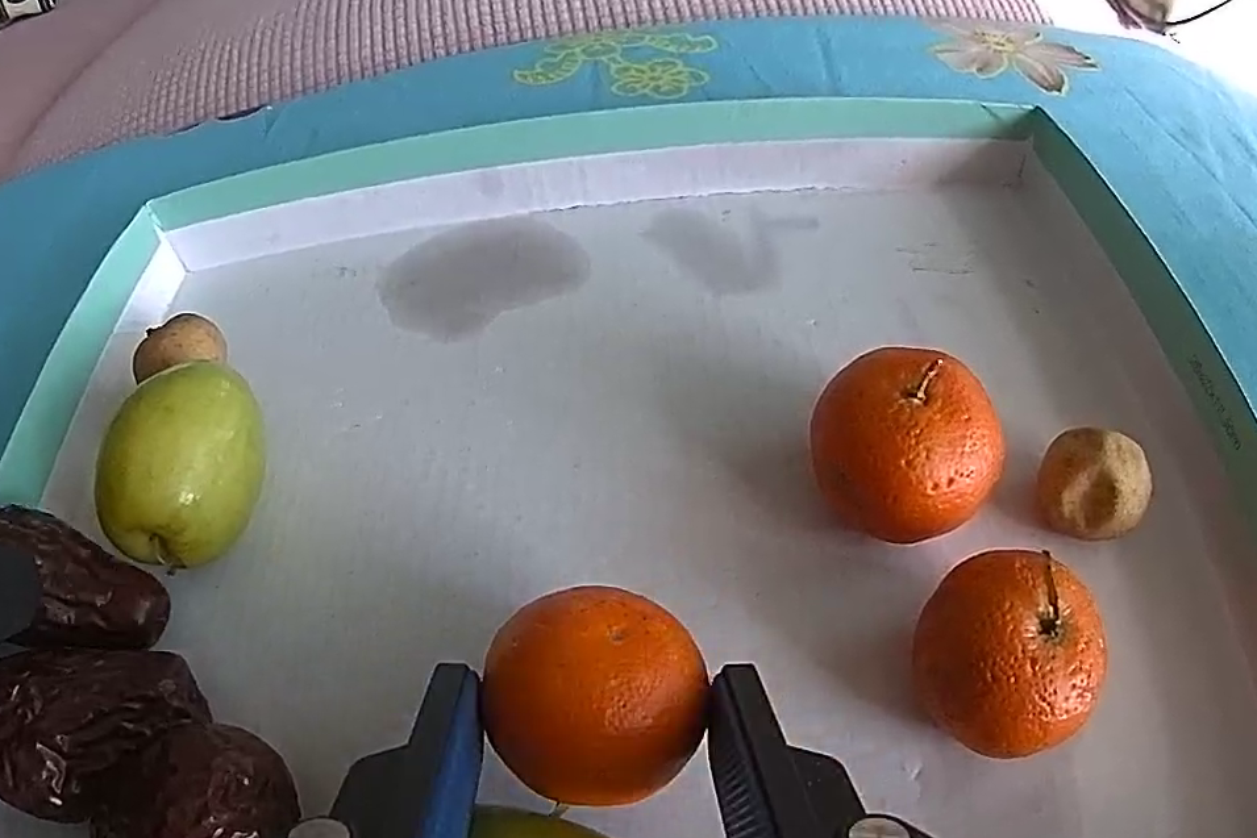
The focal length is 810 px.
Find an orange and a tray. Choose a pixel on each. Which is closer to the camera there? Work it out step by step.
Orange: pixel (594, 683), depth ≈ 11.2 cm
Tray: pixel (528, 357), depth ≈ 20.1 cm
Compare the depths: 11.2 < 20.1
Closer to the camera: orange
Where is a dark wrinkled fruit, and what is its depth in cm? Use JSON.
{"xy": [53, 718], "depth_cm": 12.7}
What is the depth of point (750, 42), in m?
0.294
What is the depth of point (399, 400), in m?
0.198
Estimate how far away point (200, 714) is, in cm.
14.0
